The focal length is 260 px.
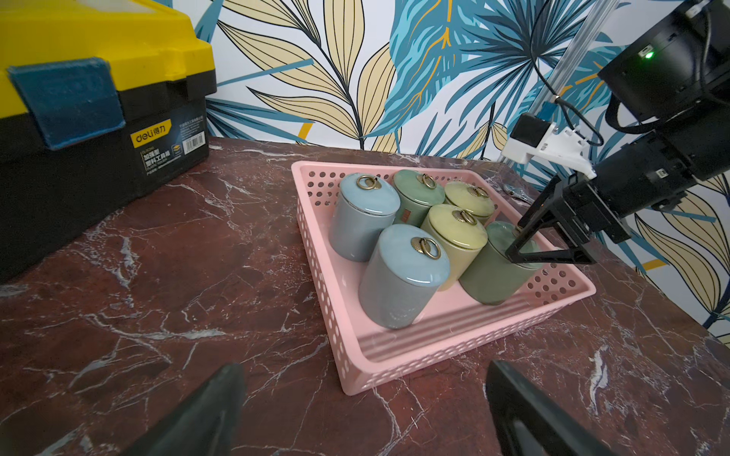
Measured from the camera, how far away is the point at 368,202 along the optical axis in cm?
30.1

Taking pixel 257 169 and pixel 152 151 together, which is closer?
pixel 152 151

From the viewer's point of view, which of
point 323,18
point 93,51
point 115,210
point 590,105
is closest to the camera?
point 93,51

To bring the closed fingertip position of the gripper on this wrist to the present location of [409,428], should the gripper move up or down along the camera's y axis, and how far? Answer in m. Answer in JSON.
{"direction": "down", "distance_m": 0.122}

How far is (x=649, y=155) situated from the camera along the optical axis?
0.230 m

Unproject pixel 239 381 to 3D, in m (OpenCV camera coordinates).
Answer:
(-0.046, 0.053, 0.094)

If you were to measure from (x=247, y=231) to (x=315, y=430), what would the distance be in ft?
0.755

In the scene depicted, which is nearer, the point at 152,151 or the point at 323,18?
the point at 152,151

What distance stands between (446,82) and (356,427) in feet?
2.191

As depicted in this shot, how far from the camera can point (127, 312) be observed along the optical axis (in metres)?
0.234

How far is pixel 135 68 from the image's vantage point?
0.249m

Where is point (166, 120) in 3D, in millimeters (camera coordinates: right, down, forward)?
(-245, -123, 315)

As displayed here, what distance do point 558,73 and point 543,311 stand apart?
2.475 ft

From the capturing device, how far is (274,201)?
0.395 metres

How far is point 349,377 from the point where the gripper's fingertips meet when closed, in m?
0.135

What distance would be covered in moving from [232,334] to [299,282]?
0.086 meters

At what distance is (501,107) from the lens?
2.426ft

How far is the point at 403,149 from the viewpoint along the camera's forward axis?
2.293 ft

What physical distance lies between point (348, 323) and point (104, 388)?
0.192m

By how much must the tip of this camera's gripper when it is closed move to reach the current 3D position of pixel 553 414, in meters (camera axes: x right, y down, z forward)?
(0.049, -0.004, -0.029)

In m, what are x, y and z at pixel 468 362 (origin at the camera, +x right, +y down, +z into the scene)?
(0.121, 0.148, 0.296)

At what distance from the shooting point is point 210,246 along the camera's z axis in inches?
12.13

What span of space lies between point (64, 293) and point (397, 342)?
12.64 inches

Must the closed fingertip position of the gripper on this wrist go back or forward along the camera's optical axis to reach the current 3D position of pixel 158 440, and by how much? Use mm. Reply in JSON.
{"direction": "back", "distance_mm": 36}

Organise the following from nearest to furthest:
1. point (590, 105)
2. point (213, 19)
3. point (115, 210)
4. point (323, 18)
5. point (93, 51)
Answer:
1. point (93, 51)
2. point (115, 210)
3. point (213, 19)
4. point (323, 18)
5. point (590, 105)

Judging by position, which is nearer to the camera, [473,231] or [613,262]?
[473,231]

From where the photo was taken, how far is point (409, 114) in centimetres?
63.9
